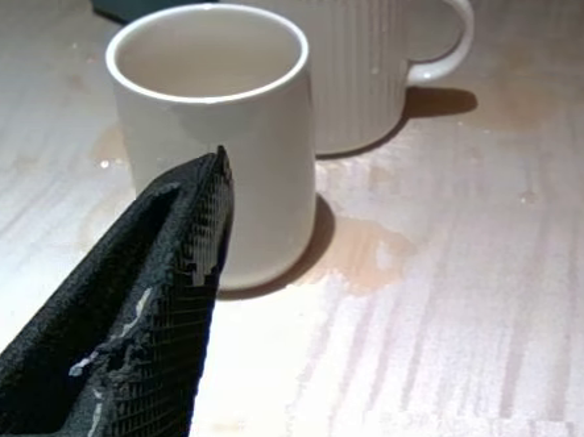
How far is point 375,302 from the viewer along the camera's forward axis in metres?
0.360

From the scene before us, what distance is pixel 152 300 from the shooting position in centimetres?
9.8

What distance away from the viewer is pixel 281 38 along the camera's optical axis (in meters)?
0.342

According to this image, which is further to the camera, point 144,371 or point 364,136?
point 364,136

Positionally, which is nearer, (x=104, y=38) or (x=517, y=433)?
(x=517, y=433)

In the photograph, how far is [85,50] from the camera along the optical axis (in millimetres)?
543

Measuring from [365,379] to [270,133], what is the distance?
0.328 ft

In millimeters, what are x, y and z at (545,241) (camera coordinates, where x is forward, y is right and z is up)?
(376, 115, -11)

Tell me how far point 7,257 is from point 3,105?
124 millimetres

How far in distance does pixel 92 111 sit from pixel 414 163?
0.591ft

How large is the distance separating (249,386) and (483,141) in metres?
0.189

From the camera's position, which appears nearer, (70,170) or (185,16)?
(185,16)

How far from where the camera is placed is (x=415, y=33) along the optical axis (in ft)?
1.550

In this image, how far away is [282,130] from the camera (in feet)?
1.045

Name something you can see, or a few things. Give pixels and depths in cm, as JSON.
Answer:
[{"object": "cup", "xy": [216, 119], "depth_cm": 30.2}]

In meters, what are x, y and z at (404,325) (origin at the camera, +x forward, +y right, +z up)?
(0.347, 0.046, -0.044)

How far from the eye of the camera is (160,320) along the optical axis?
3.87 inches

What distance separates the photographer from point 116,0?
1.801ft
